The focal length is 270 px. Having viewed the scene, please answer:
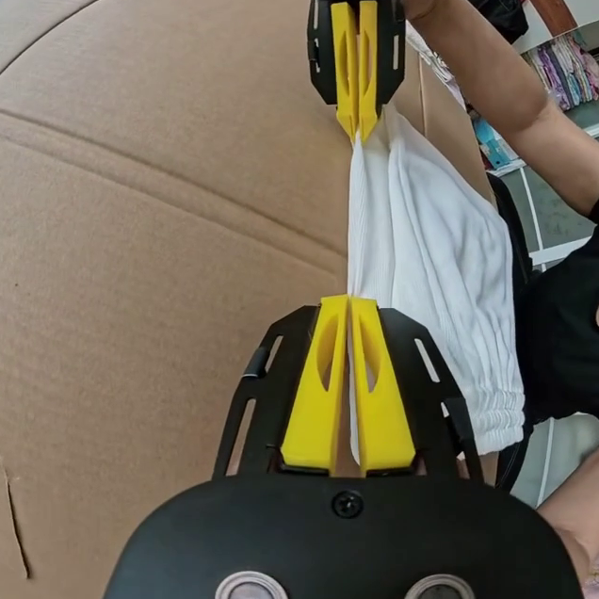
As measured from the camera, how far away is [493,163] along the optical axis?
2125 millimetres

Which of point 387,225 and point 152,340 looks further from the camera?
point 387,225

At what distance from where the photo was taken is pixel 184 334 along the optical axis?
0.165m

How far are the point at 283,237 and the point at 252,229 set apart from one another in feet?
0.085

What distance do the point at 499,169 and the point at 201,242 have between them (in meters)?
3.290

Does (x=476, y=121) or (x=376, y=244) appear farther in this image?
(x=476, y=121)

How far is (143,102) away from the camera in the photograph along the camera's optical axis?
0.168 metres

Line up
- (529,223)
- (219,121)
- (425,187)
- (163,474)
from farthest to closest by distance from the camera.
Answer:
1. (529,223)
2. (425,187)
3. (219,121)
4. (163,474)

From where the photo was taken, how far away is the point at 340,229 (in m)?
0.244

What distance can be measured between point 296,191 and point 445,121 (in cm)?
52.7

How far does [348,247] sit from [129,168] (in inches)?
7.75

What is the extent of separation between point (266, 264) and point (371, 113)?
0.617 ft

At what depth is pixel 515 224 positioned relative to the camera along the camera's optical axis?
66.6 centimetres

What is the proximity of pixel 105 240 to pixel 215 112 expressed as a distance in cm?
14.6

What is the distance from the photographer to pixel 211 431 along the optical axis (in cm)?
15.9

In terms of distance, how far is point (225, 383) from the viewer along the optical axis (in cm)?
17.1

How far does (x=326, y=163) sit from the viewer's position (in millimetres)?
252

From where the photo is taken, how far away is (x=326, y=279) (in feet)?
0.742

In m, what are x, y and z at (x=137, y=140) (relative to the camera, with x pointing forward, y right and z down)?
(0.164, -0.129, -0.119)

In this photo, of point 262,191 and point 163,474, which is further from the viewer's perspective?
point 262,191

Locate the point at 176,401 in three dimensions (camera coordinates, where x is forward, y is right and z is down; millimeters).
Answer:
(153, -79, 64)

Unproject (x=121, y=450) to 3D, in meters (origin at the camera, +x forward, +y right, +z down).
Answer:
(0.129, -0.112, 0.091)

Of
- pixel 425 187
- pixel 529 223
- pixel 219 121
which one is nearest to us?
pixel 219 121
